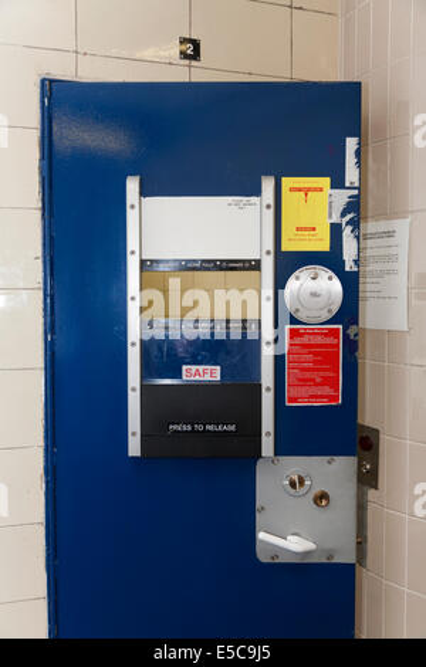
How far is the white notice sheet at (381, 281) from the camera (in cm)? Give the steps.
Endpoints: (385, 219), (383, 330)
Real size ≈ 32.4 cm
Apparent size = √((385 − 383)² + (330 − 219)²) = 111 px
Focal length ≈ 540 px
Depth = focal length × real size ÷ apparent size = 540 × 32.4 ÷ 111 = 157.6 cm
